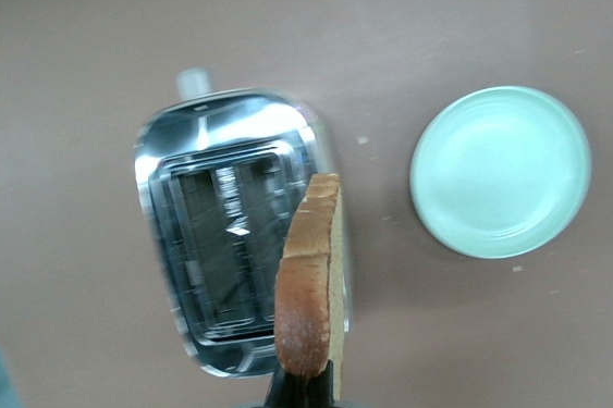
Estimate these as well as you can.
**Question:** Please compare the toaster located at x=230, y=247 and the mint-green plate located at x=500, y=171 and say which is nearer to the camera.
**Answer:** the toaster

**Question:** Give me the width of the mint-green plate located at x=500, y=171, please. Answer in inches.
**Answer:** 8.2 inches

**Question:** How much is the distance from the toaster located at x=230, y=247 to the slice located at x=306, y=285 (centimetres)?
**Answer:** 22.5 centimetres

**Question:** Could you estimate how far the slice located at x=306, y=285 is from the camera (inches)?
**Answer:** 5.7 inches

